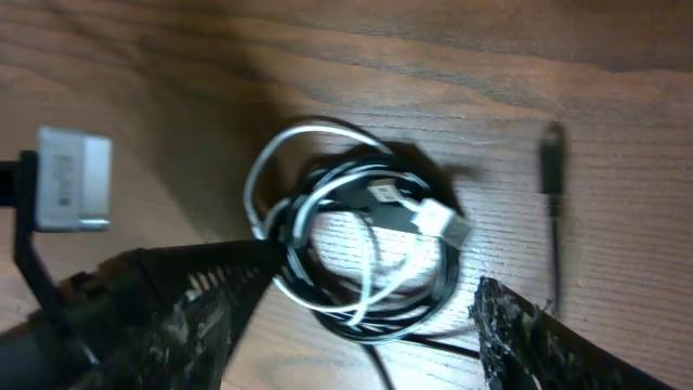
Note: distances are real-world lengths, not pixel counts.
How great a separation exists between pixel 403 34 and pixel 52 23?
0.219 m

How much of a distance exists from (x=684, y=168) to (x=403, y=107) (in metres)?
0.116

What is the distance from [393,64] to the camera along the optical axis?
16.1 cm

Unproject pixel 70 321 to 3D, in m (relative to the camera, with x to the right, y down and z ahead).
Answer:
(-0.108, 0.051, 0.137)

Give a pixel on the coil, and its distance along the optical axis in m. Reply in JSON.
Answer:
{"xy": [357, 234], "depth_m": 0.205}

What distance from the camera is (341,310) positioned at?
21.9 cm

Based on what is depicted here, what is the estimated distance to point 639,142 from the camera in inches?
5.58

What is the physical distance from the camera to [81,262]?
0.313 m

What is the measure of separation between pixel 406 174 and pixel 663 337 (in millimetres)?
148

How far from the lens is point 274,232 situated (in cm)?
21.6

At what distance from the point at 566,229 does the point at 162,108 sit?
233mm

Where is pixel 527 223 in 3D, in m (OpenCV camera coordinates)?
(0.090, 0.015, 0.170)

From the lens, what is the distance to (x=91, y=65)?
220mm

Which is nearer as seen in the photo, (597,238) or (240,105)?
(597,238)

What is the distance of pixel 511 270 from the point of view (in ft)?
0.597

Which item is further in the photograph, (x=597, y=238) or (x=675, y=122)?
(x=597, y=238)

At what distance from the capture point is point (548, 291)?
180mm

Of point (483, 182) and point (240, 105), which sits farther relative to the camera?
point (240, 105)
